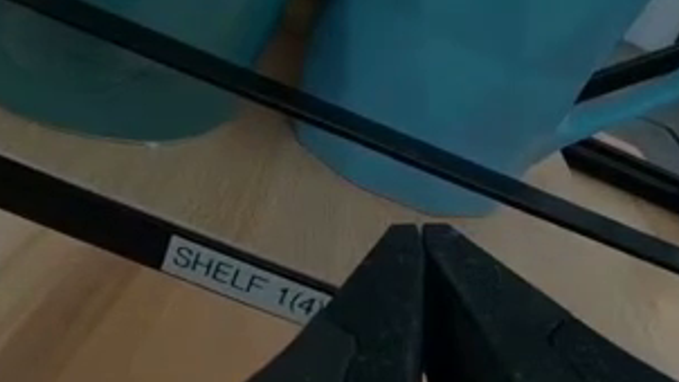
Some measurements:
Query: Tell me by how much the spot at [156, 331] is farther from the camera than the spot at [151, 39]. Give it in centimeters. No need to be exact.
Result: 17 centimetres
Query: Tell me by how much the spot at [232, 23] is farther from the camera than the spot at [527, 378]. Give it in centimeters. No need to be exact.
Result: 10 centimetres
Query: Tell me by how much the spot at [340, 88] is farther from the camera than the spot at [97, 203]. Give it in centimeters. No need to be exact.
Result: 5 centimetres
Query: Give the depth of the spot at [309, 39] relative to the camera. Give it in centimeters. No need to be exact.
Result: 21 centimetres
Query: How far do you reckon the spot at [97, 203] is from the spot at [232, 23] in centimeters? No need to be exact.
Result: 5 centimetres
